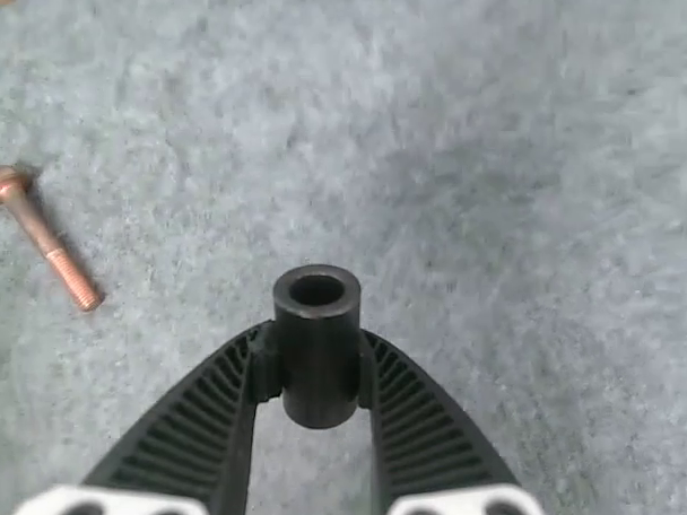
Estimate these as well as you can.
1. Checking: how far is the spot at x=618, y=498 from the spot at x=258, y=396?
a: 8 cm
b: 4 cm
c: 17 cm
c
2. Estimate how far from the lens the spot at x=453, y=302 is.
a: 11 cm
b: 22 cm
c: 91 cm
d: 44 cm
b
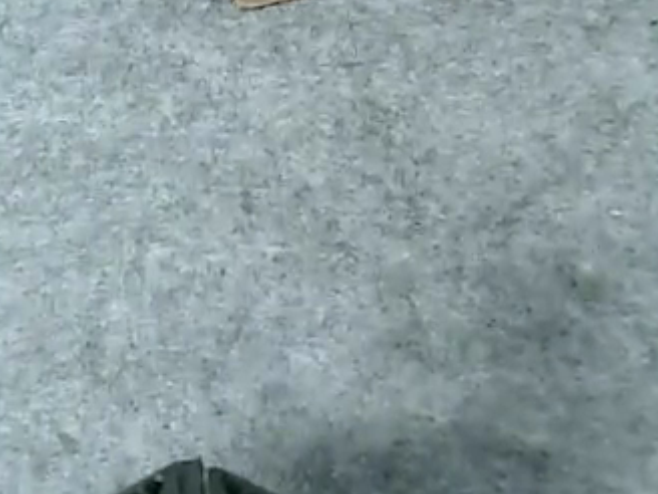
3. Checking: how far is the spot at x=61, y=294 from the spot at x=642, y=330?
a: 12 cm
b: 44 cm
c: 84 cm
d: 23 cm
a
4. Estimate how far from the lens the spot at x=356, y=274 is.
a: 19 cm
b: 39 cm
a
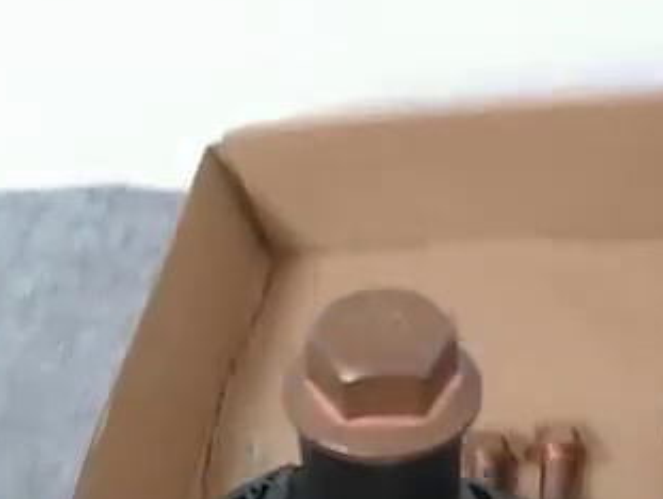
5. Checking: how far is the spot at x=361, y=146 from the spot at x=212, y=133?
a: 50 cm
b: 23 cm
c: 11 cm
c
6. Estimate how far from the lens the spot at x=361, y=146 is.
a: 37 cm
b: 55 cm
a
